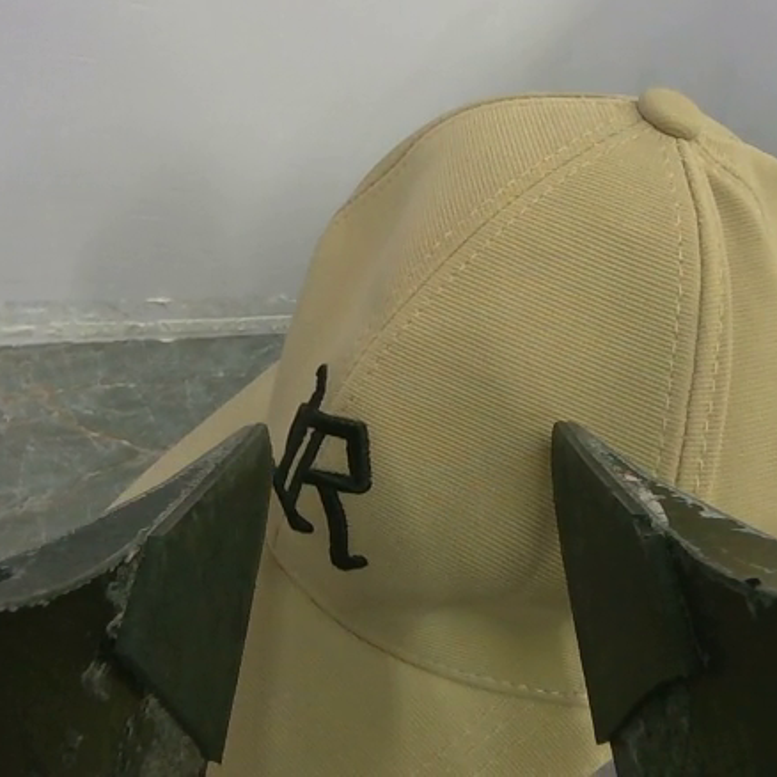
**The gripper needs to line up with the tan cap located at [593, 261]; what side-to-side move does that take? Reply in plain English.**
The lateral shift required before the jaws line up with the tan cap located at [593, 261] is 3.9 centimetres to the right.

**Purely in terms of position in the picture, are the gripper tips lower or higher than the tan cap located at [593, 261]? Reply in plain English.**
In the picture, the gripper tips appear lower than the tan cap located at [593, 261].

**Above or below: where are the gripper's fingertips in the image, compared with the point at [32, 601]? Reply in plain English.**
In the image, the gripper's fingertips are above the point at [32, 601].

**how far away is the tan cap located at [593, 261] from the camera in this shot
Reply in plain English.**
Looking through the camera, the tan cap located at [593, 261] is about 14.6 centimetres away.

